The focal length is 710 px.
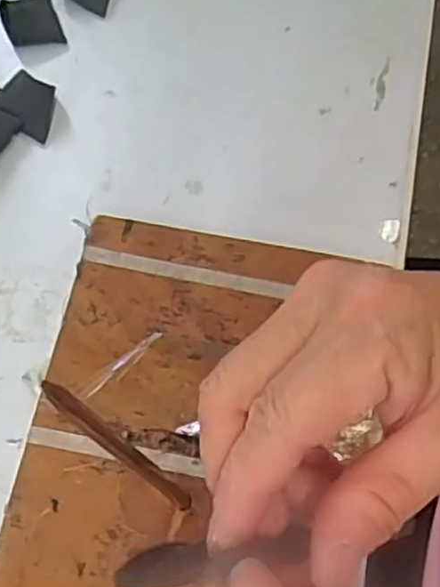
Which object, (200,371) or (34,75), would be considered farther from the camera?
(34,75)

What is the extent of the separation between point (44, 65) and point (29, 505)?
0.289m

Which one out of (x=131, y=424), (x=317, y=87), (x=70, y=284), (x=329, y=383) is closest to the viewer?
(x=329, y=383)

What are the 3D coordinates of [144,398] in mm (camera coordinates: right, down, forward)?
(-41, 57, 378)

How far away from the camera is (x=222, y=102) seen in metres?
0.471

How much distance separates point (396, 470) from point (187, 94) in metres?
0.350

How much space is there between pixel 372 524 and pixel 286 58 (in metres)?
0.373

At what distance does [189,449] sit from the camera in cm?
36.8

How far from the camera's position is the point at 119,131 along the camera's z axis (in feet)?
1.521

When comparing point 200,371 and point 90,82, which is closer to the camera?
point 200,371

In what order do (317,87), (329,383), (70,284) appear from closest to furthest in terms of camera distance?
(329,383) → (70,284) → (317,87)

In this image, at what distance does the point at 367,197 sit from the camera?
0.439 metres

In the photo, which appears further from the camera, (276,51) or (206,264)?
(276,51)

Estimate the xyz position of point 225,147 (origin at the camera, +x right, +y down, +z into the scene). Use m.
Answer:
(0.003, -0.092, 0.455)

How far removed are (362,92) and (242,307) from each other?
0.173 m

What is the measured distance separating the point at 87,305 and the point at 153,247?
0.168ft

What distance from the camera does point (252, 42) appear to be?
487 mm

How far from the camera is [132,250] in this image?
1.363 ft

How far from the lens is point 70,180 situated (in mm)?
450

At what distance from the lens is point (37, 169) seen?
1.488 feet

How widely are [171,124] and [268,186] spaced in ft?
0.253

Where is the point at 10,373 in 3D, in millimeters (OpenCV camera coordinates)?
(-119, 46, 400)

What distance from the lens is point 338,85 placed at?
469 millimetres
